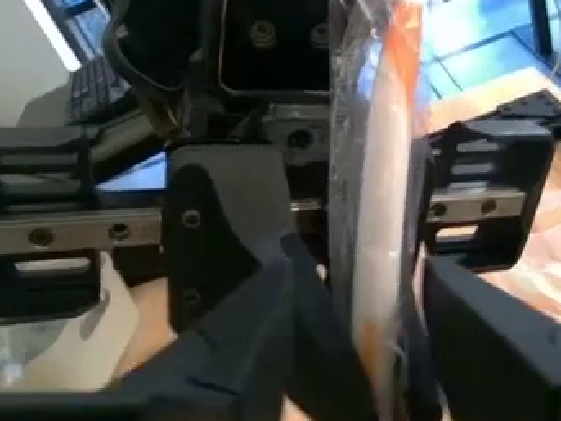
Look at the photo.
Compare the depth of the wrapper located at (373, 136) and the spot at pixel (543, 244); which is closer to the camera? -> The wrapper located at (373, 136).
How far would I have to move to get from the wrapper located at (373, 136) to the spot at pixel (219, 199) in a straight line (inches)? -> 2.1 inches.
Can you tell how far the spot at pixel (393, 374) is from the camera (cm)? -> 10.1 centimeters.
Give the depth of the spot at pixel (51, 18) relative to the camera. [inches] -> 132.8 inches.
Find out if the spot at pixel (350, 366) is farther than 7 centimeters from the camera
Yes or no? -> Yes.
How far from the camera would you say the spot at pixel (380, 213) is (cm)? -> 9.4 centimeters.
